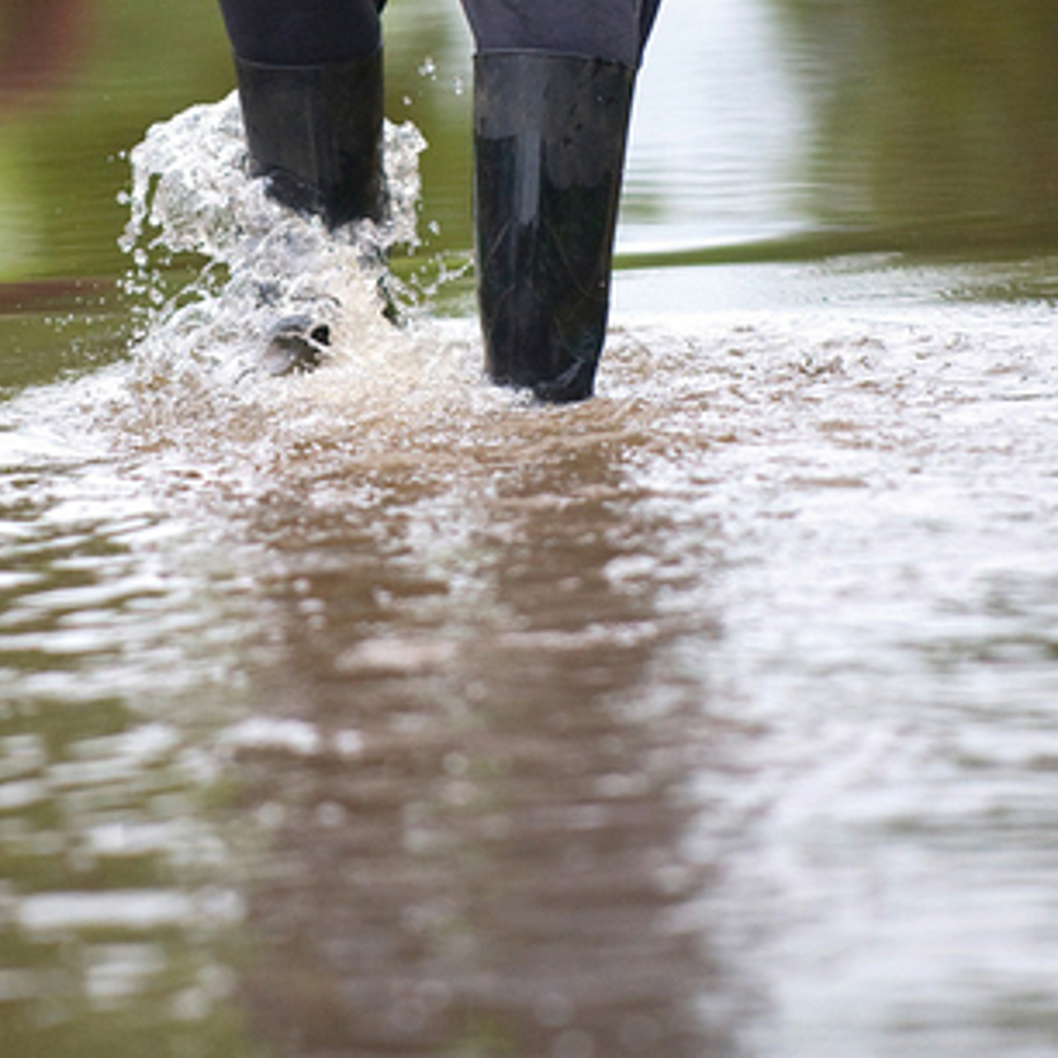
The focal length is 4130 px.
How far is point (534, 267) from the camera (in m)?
3.91
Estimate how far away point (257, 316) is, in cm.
427.5
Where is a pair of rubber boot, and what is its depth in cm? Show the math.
Location: (516, 195)
Endpoints: (240, 84), (610, 261)
Span in pixels = √((610 - 240)² + (261 - 84)²) = 410 px
True span ≈ 39.0 cm
Distance from the camera = focal length · true span / span in pixels = 4130 · 39.0 / 410 = 392.9 cm
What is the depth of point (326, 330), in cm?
426.0
